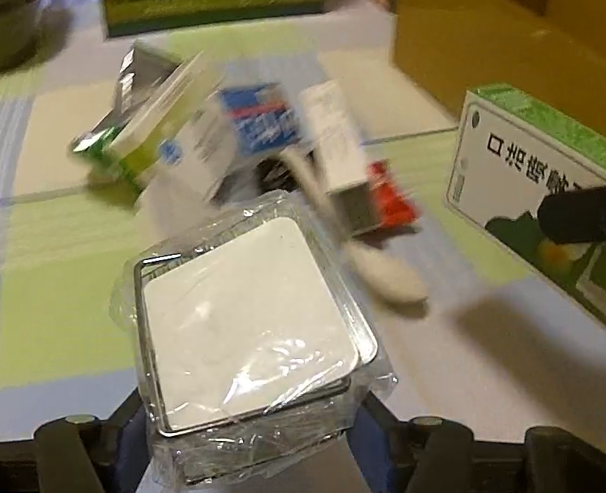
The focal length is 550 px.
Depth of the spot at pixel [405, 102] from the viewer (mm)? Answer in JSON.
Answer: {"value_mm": 494}
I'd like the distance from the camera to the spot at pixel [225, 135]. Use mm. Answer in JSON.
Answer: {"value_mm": 351}
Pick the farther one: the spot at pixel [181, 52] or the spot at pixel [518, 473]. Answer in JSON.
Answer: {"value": "spot at pixel [181, 52]"}
